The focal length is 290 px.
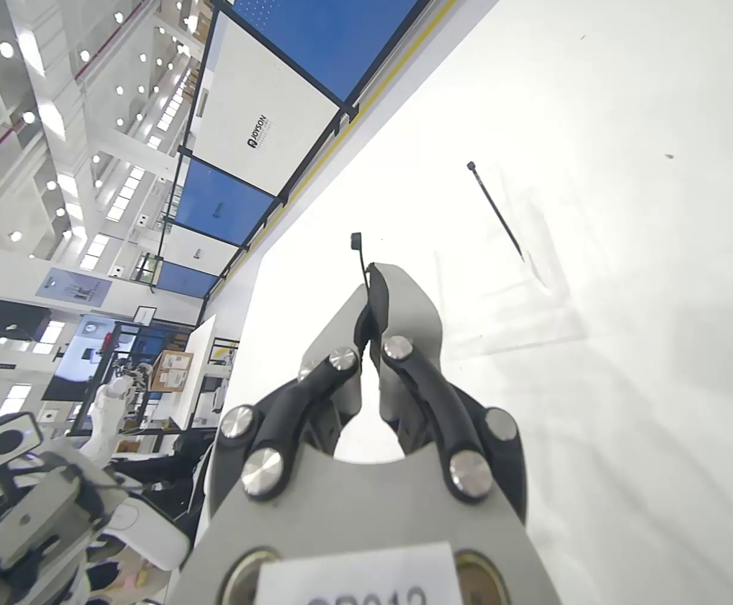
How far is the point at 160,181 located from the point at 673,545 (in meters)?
6.939

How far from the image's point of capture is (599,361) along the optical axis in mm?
139

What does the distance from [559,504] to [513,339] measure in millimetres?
88

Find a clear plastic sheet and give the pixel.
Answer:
[515, 312]

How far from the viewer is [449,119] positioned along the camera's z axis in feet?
0.946

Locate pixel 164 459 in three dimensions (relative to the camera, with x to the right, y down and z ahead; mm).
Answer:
(-1564, 1218, 2222)

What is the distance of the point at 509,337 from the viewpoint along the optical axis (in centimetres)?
18.0

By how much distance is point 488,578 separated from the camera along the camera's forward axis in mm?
47

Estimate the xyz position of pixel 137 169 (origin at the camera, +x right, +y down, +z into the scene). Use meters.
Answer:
(-4.257, -2.516, 5.031)

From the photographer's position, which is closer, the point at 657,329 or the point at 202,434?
the point at 657,329

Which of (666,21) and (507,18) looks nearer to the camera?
(666,21)

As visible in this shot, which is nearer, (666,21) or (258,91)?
(666,21)

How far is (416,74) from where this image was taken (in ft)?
5.268

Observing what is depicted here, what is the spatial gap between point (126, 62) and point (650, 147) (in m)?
7.001

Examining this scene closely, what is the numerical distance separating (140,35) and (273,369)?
271.74 inches

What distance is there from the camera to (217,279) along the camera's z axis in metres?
4.754

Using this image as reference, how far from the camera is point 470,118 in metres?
0.263

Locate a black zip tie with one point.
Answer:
[357, 243]

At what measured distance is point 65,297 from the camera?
12.645ft
